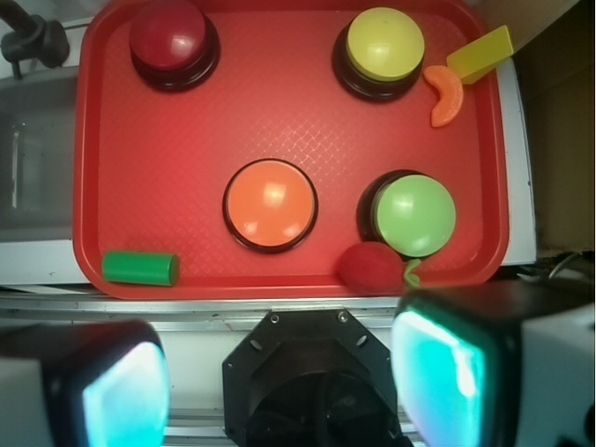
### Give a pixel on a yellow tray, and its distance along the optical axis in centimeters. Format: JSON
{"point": null, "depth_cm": null}

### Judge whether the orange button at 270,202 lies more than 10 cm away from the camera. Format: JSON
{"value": true}

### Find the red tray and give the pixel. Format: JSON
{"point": [279, 111]}

